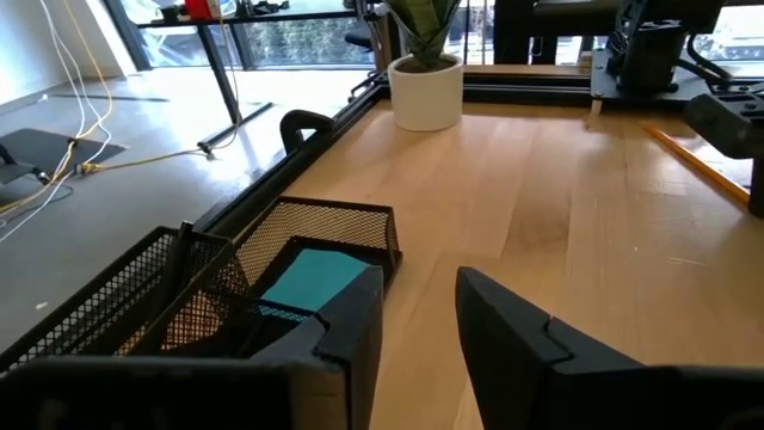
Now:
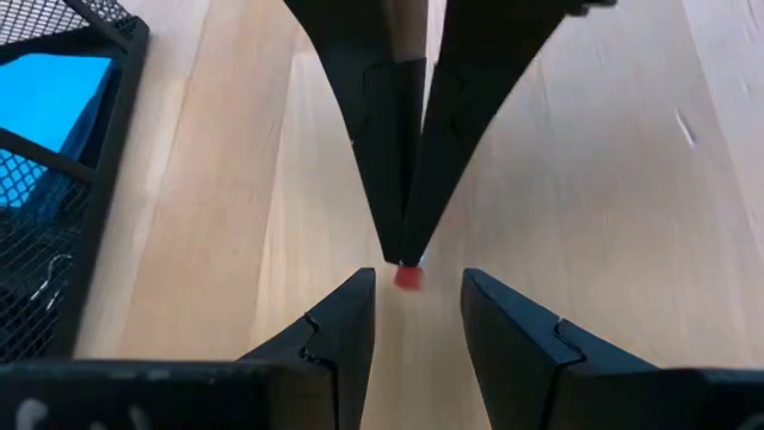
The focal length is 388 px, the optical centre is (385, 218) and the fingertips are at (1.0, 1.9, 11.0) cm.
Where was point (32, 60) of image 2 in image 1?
[338, 255]
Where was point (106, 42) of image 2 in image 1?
[386, 258]
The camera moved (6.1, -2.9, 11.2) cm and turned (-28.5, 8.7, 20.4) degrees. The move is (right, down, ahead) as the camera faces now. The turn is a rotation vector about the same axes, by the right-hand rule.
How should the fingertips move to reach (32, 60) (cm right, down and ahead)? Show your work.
Same point in image 1: (338, 255)
Lens distortion: small
With the camera's turn undone = (338, 255) rotated by (28.5, -8.7, -20.4) degrees = (252, 83)
Parallax in x = 252 - 32 = 220 px
Pixels from centre = 252 - 385 = -133 px
Depth = (focal length * move right - pixels from centre * move ahead) / parallax = (388 * 6.1 - (-133) * 11.2) / 220 = (2366.8 - (-1489.6)) / 220 = 3856.4 / 220 = 17.5 cm
Right of the camera ≈ -16.1 cm
Down from the camera ≈ -7.2 cm
Offset = (right, down, depth) - fingertips = (-16.1, -7.2, 17.5) - (1.0, 1.9, 11.0) = (-17.1, -9.1, 6.5) cm
If I closed now, would that point be between the fingertips? no
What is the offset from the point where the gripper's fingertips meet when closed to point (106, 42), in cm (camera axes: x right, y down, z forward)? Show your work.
Same point in image 1: (386, 258)
Lens distortion: small
With the camera's turn undone = (386, 258) rotated by (28.5, -8.7, -20.4) degrees = (303, 68)
Parallax in x = 303 - 106 = 197 px
Pixels from centre = 303 - 385 = -82 px
Depth = (focal length * move right - pixels from centre * move ahead) / parallax = (388 * 6.1 - (-82) * 11.2) / 197 = (2366.8 - (-918.4)) / 197 = 3285.2 / 197 = 16.7 cm
Right of the camera ≈ -12.2 cm
Down from the camera ≈ -7.7 cm
Offset = (right, down, depth) - fingertips = (-12.2, -7.7, 16.7) - (1.0, 1.9, 11.0) = (-13.2, -9.6, 5.7) cm
If I closed now, would that point be between the fingertips? no
